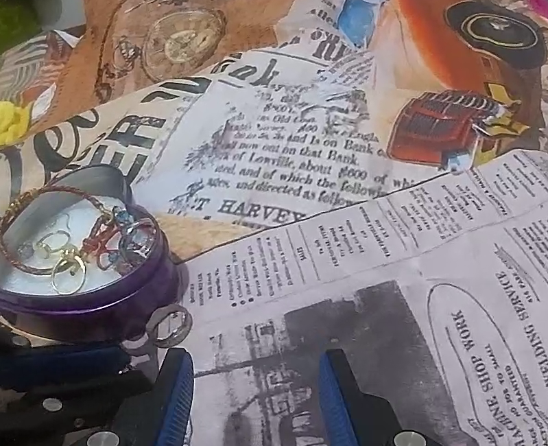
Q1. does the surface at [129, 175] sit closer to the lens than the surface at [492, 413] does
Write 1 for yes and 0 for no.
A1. 0

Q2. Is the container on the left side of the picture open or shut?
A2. The container is open, with its contents visible.

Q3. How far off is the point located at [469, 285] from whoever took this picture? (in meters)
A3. ~0.175 m

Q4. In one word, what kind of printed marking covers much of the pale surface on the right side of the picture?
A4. Text

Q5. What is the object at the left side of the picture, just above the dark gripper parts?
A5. A purple tin holding jewellery

